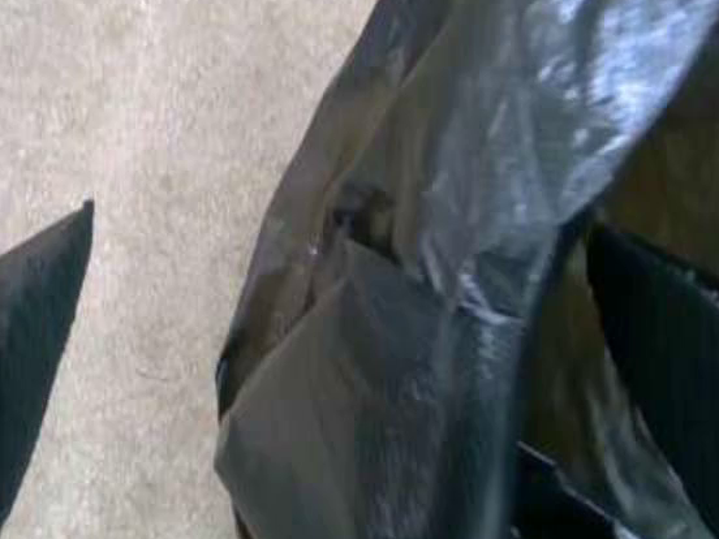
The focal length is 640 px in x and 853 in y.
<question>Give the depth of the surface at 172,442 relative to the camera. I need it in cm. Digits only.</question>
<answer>34.2</answer>
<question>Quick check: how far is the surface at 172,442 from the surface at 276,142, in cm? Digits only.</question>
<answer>13.9</answer>
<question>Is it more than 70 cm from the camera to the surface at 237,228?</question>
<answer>Nope</answer>
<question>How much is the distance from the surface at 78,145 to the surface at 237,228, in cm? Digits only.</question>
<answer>9.2</answer>
